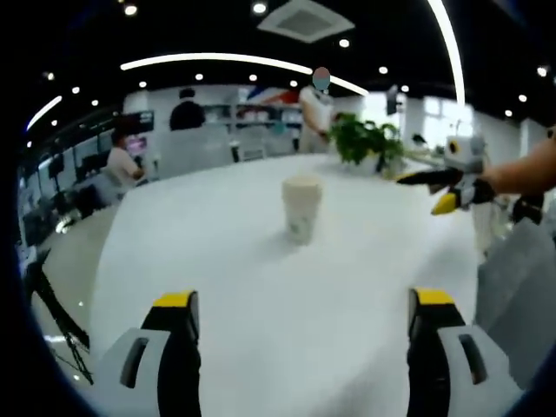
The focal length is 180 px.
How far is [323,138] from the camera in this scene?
1529mm

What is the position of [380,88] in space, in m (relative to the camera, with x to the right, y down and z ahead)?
(2.666, -4.015, 4.479)

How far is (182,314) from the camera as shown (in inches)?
2.72

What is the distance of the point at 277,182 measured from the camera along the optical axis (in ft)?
2.293

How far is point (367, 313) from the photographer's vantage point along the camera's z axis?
200 mm

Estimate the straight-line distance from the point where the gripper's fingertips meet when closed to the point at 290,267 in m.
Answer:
0.162

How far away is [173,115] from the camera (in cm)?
165.4

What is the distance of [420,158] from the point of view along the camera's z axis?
2812 millimetres

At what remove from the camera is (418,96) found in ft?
12.423

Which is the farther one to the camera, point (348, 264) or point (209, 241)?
point (209, 241)

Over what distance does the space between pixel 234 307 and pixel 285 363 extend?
0.099 metres

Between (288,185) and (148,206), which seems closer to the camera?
(288,185)

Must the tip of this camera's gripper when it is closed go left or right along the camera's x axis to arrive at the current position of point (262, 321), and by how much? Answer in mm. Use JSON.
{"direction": "left", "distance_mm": 37}

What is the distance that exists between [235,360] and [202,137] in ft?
3.630

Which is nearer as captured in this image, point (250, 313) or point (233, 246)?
point (250, 313)

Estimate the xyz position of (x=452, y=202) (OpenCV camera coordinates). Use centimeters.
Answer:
(22.3, -1.6, 19.6)

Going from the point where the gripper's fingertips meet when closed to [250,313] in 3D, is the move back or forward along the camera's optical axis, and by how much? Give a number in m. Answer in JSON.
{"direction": "forward", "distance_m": 0.076}

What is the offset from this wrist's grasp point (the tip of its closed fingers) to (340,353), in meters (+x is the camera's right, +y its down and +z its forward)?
(0.049, 0.098, 0.028)

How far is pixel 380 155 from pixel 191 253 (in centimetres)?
86.9

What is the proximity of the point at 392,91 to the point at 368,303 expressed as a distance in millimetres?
2385

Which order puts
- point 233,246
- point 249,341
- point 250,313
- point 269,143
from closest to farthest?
1. point 249,341
2. point 250,313
3. point 233,246
4. point 269,143

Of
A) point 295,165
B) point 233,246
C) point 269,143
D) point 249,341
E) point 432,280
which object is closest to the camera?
point 249,341

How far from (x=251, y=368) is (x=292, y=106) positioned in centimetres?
632.1

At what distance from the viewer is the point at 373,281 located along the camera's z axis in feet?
0.818

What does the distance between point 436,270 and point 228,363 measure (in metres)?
0.349

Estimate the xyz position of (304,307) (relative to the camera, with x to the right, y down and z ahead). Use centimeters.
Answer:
(1.0, 11.8, 21.3)

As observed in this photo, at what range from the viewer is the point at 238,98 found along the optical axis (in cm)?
446.1
